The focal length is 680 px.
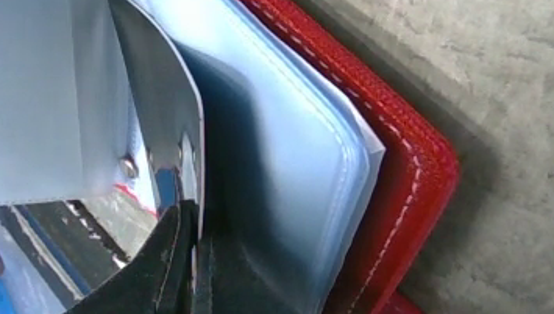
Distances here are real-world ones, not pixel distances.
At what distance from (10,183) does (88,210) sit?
9.0 centimetres

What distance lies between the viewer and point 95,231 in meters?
0.26

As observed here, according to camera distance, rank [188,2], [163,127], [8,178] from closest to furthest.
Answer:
1. [188,2]
2. [163,127]
3. [8,178]

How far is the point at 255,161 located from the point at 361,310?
0.03 metres

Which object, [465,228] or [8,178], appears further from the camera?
[8,178]

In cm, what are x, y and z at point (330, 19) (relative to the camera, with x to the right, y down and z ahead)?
(0.8, -2.0, 10.0)

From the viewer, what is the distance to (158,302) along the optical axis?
9.0cm

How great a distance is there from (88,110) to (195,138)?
4.2 centimetres

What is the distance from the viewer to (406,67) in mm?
94

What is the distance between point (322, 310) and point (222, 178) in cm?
3.0

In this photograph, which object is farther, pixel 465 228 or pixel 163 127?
pixel 163 127

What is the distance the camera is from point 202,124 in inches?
4.68

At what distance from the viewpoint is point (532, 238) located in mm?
91

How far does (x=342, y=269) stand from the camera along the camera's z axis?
11.1 cm

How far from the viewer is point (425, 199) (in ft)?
0.30

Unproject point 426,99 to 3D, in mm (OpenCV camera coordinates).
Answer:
(20, -8, 93)

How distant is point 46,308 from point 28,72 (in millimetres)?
322

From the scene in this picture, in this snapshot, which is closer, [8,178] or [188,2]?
[188,2]

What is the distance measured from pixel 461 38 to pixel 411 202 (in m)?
0.02

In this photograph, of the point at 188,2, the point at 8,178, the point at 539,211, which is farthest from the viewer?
the point at 8,178

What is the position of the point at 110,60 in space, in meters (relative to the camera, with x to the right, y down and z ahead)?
(-0.037, -0.021, 0.147)

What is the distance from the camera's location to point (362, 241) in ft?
0.34

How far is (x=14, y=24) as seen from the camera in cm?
13.3
